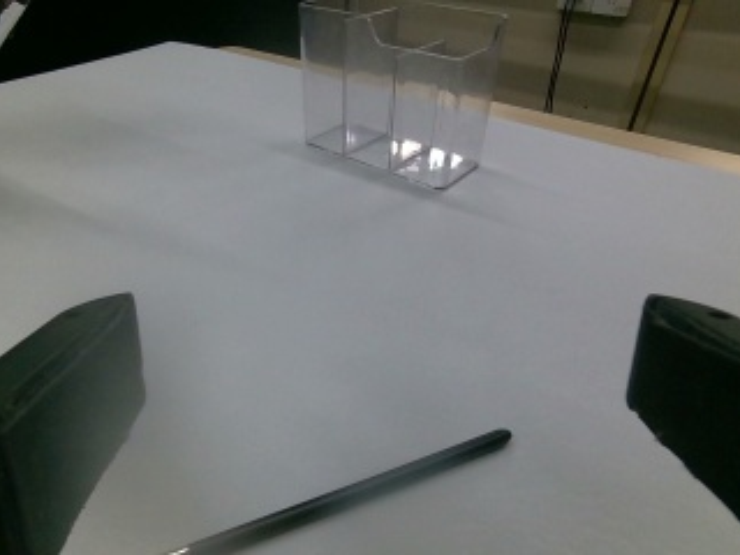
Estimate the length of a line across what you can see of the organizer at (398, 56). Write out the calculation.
Actual span ≈ 13.2 cm
Edges: (303, 76), (488, 104)
Apparent span = √((488 − 303)² + (104 − 76)²) = 187 px
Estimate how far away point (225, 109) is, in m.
0.458
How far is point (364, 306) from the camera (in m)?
0.244
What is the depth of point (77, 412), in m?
0.068
